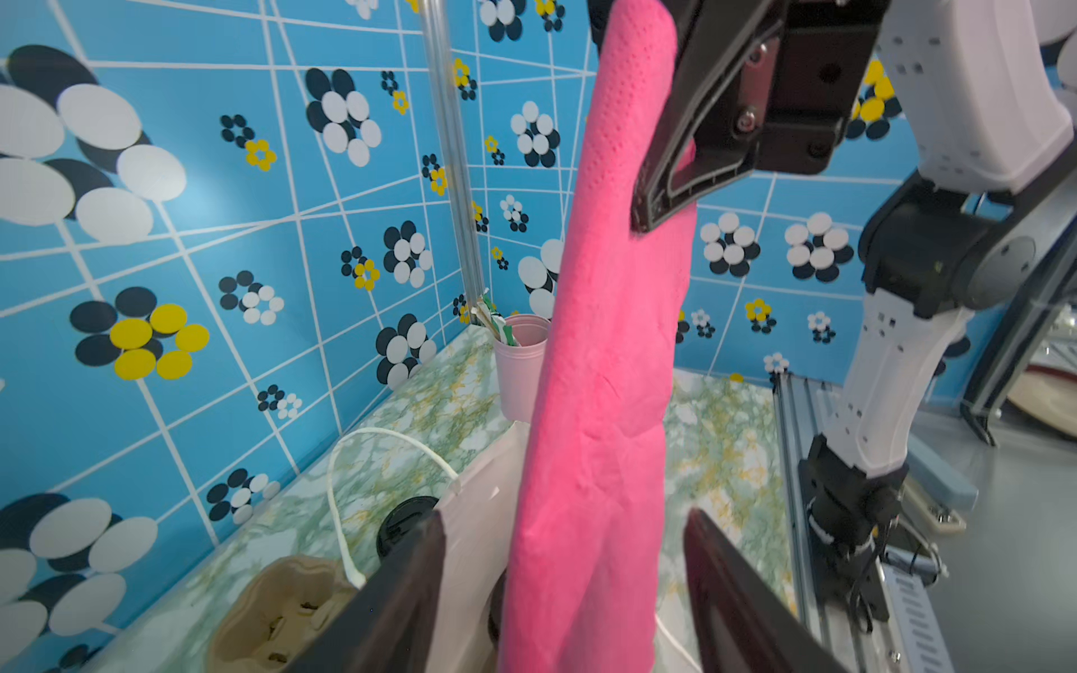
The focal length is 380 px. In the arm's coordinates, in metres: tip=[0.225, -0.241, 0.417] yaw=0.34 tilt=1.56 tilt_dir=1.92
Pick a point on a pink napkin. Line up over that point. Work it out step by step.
Pink napkin: at (581, 594)
Spot straight below the gripper: (558, 528)
Error right in the image ≈ 0.006 m
Error up in the image ≈ -0.001 m
Image right, in the arm's axes = (cos(yaw), sin(yaw)) = (cos(0.34), sin(0.34)) = (0.943, 0.333)
Image up, in the arm's axes = (-sin(yaw), cos(yaw)) = (-0.333, 0.943)
Move = error right · image right + error up · image up = 0.006 · (0.943, 0.333) + (-0.001) · (-0.333, 0.943) = (0.006, 0.001) m
Target = tip + move = (0.225, -0.241) + (0.006, 0.001) = (0.231, -0.240) m
Distance to move = √(0.006² + 0.001²) = 0.006 m
Lined up already (within 0.02 m)? 0.006 < 0.02, so yes
